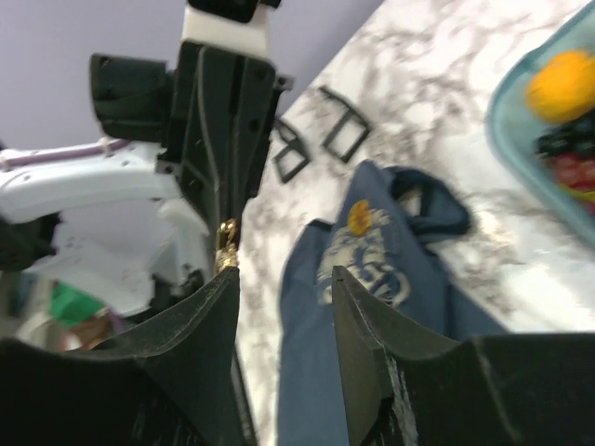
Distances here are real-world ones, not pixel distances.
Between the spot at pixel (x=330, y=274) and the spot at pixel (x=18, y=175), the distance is 34.4 centimeters.
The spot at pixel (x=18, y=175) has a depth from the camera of 35.2 centimeters.
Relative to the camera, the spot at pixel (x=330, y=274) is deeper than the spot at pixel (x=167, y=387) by 37.7 centimeters.
